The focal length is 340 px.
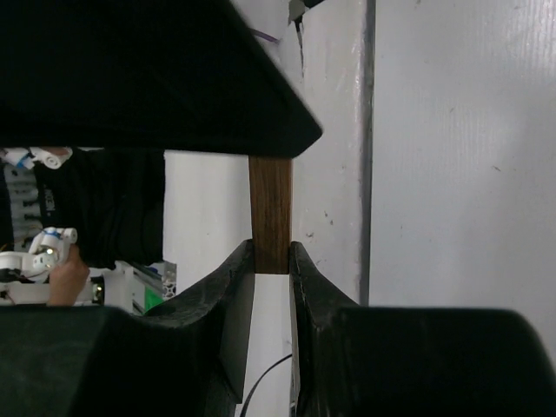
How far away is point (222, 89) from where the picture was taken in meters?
0.08

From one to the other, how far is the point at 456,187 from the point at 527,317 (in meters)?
0.10

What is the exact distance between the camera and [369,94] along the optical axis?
33.1 centimetres

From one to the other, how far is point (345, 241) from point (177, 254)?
498 mm

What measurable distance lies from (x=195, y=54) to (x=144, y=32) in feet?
0.04

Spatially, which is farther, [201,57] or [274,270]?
[274,270]

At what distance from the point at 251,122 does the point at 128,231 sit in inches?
39.41

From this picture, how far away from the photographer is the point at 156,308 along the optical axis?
0.08 metres

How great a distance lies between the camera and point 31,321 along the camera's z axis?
34 mm

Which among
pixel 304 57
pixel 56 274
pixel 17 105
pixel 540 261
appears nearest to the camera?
pixel 17 105

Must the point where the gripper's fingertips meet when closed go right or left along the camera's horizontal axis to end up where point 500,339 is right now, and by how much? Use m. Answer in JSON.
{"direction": "right", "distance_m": 0.026}

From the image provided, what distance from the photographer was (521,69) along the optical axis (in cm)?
22.8

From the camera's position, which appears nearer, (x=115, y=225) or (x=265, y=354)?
(x=265, y=354)

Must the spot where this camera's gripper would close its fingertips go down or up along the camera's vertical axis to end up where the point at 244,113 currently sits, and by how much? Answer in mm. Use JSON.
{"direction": "up", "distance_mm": 42}

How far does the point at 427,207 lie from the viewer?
281 mm

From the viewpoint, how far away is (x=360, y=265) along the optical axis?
336 mm

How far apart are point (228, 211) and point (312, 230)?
211 millimetres

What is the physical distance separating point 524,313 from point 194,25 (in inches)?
10.18

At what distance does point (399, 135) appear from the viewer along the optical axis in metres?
0.30

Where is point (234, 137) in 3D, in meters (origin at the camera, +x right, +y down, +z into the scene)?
(-0.013, -0.018, 0.088)

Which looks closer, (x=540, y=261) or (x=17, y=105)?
(x=17, y=105)

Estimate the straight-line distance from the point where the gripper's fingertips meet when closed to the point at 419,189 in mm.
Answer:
184

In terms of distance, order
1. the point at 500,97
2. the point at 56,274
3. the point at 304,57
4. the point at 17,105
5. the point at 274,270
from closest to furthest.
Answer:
1. the point at 17,105
2. the point at 274,270
3. the point at 500,97
4. the point at 304,57
5. the point at 56,274

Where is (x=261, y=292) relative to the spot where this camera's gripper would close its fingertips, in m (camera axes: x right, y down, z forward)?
(-0.029, 0.103, 0.336)

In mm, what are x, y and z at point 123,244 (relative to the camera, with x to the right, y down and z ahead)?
(-468, 110, 988)

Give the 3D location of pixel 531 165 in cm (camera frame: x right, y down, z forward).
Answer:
(16.2, -2.7, 22.3)

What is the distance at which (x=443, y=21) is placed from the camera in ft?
0.89
